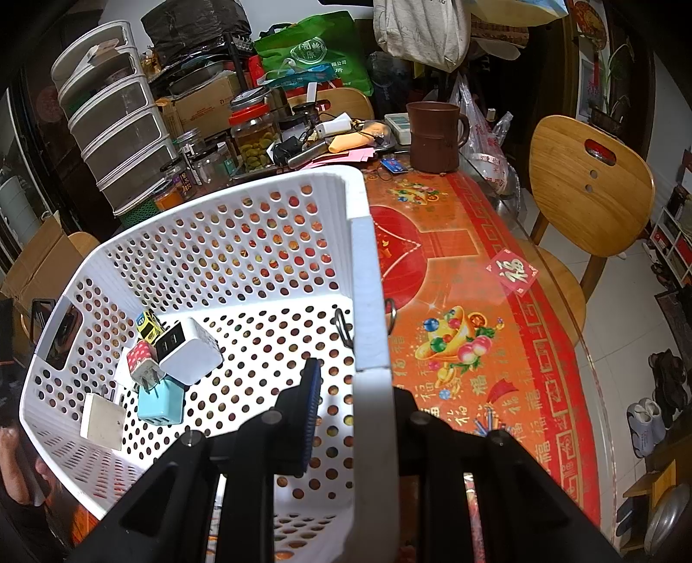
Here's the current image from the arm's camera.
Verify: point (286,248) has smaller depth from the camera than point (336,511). No.
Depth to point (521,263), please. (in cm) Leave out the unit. 24.3
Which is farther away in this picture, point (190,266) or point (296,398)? point (190,266)
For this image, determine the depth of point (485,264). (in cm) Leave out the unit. 25.0
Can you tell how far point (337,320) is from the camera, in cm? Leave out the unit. 22.5
